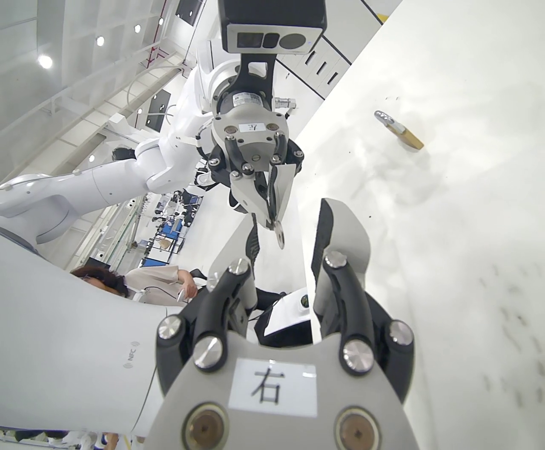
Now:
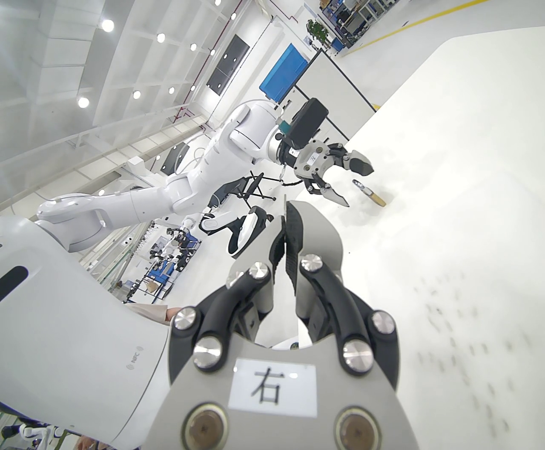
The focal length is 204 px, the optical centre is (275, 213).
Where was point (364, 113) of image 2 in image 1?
[368, 25]
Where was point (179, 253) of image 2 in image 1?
[184, 209]
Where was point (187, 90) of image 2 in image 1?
[155, 26]
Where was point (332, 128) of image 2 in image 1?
[329, 49]
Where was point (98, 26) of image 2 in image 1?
out of view
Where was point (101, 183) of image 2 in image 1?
[88, 148]
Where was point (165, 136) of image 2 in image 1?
[142, 84]
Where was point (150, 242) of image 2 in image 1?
[154, 202]
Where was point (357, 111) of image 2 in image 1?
[359, 23]
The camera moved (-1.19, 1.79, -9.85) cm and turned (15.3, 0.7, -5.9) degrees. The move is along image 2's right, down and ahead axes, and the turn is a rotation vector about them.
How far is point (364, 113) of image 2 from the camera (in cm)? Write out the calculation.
In image 1: (368, 25)
Lens distortion: too large to triangulate
Depth ≈ 214.0 cm
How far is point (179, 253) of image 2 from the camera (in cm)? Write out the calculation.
In image 1: (184, 209)
Lens distortion: small
Without the rotation = (184, 209) rotated by (-15.3, -0.7, 5.9) degrees = (177, 255)
Parallax in x = 177 - 179 = -2 px, too small to triangulate
Depth ≈ 497.6 cm
